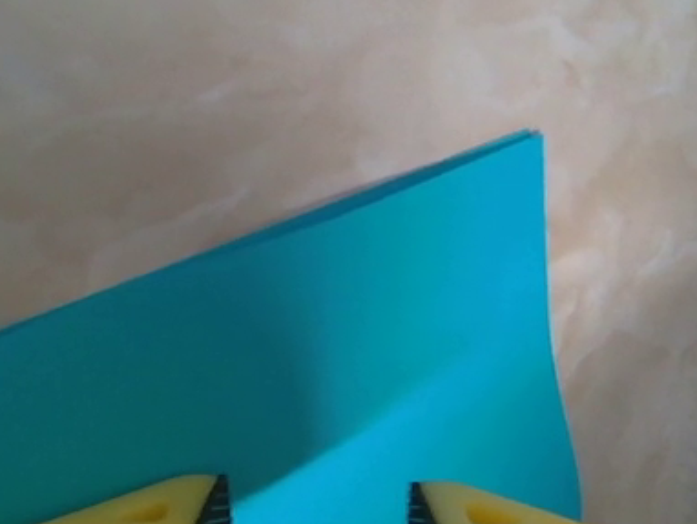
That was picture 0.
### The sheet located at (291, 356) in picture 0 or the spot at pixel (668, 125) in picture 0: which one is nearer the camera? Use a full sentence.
From the camera's viewpoint, the closer of the sheet located at (291, 356) in picture 0 and the spot at pixel (668, 125) in picture 0 is the sheet located at (291, 356) in picture 0.

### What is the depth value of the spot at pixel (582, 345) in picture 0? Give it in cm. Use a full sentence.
The distance between the camera and the spot at pixel (582, 345) in picture 0 comes out to 14 cm.

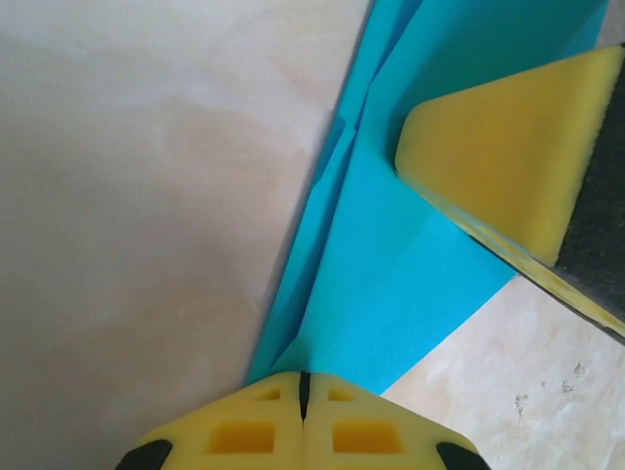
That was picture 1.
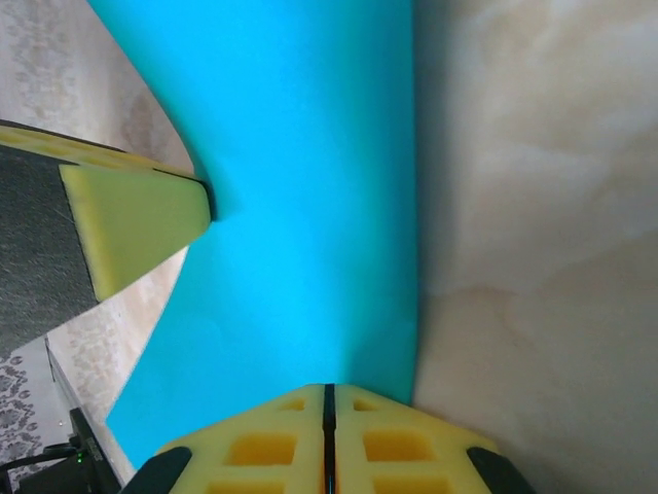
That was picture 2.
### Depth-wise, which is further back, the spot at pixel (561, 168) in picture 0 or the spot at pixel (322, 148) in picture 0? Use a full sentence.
Between the spot at pixel (561, 168) in picture 0 and the spot at pixel (322, 148) in picture 0, the object deeper in the scene is the spot at pixel (561, 168) in picture 0.

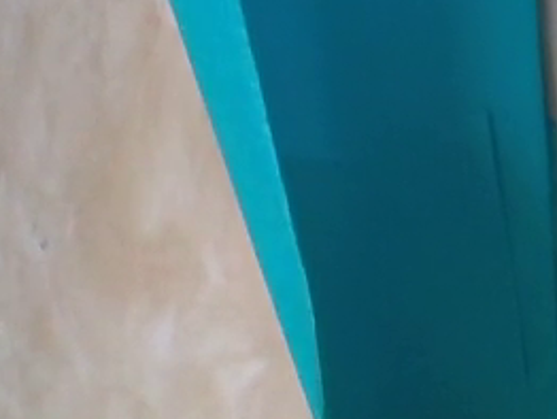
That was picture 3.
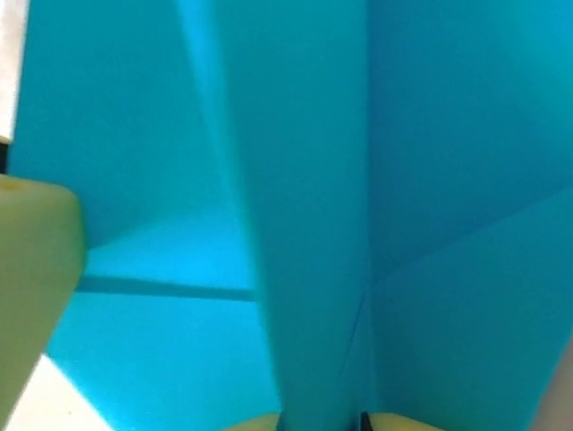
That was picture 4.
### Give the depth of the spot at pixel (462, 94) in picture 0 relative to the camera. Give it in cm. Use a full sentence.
Along the camera's viewing axis, the spot at pixel (462, 94) in picture 0 is 11 cm out.

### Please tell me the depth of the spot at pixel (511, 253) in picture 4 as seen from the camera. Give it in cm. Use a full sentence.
Looking through the camera, the spot at pixel (511, 253) in picture 4 is about 8 cm away.

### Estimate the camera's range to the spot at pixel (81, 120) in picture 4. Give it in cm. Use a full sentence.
Along the camera's viewing axis, the spot at pixel (81, 120) in picture 4 is 9 cm out.

